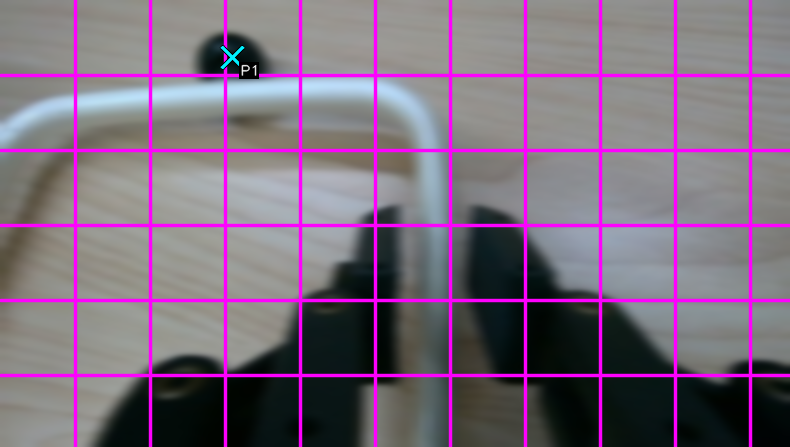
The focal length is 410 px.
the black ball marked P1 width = 14 millimeters.
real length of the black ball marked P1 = 21 millimeters.
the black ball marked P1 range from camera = 133 millimeters.
